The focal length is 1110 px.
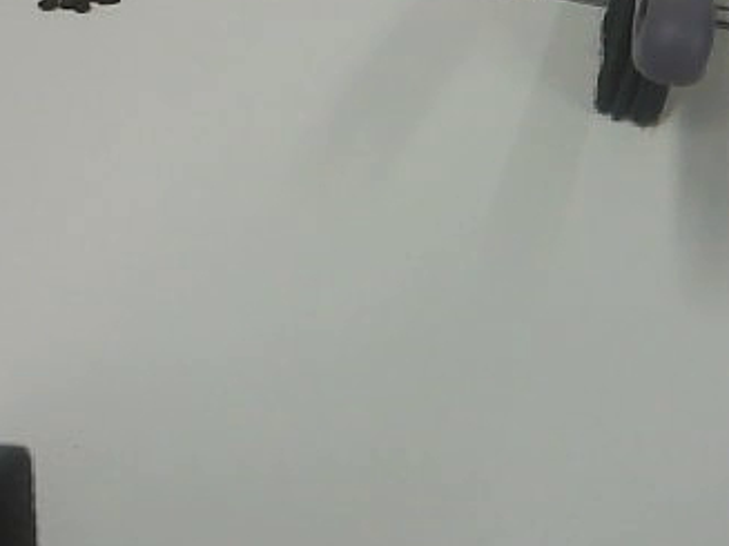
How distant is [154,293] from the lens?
18.78 inches

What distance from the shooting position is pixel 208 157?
0.535 m

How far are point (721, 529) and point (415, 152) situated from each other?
228 mm

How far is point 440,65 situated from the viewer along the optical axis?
0.588 meters

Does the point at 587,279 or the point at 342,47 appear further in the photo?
the point at 342,47

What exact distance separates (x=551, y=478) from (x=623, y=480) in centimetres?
2.7

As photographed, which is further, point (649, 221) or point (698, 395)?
point (649, 221)

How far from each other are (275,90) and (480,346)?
0.191 meters

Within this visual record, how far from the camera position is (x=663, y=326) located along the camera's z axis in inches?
18.51

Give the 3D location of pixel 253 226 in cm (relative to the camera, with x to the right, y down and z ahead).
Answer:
(-5.0, -2.1, 50.5)

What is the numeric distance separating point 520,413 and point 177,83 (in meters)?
0.255

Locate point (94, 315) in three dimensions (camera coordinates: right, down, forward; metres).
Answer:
(-0.111, 0.017, 0.468)

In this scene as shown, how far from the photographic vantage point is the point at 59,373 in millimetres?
448

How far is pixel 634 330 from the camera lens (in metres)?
0.468

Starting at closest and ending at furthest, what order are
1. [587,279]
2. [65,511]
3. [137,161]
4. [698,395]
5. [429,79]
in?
1. [65,511]
2. [698,395]
3. [587,279]
4. [137,161]
5. [429,79]

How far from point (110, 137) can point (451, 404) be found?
8.69 inches

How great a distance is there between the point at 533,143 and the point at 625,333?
0.123m

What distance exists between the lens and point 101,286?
1.572ft

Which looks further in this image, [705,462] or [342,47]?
[342,47]

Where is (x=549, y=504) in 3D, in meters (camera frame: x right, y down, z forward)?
(0.068, 0.085, 0.412)

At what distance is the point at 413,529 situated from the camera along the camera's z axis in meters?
0.405

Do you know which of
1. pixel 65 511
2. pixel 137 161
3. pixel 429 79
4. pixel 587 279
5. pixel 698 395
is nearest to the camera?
pixel 65 511

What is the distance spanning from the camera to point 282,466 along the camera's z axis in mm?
421
